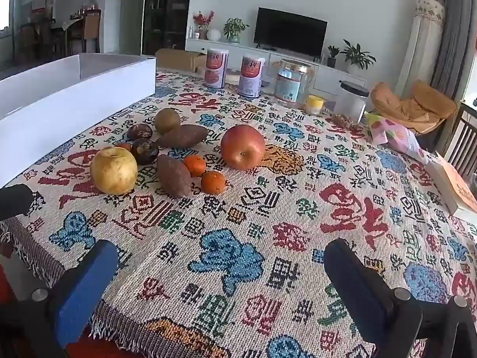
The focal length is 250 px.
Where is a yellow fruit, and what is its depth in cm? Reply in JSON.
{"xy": [114, 167], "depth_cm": 27.1}
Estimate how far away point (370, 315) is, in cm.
6.0
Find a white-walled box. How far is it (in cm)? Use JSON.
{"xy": [22, 117], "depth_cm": 27.5}
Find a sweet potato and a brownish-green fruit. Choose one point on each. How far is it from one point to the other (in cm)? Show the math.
Sweet potato: at (183, 136), depth: about 39.2 cm
Brownish-green fruit: at (167, 119), depth: about 42.0 cm
Difference in the image plane: about 4.9 cm
Depth difference = 42.0 - 39.2 = 2.8 cm
Straight-line distance = sqrt(difference in the image plane^2 + depth difference^2) = sqrt(4.9^2 + 2.8^2) = 5.6 cm
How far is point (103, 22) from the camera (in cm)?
355.4
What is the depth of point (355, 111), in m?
0.574
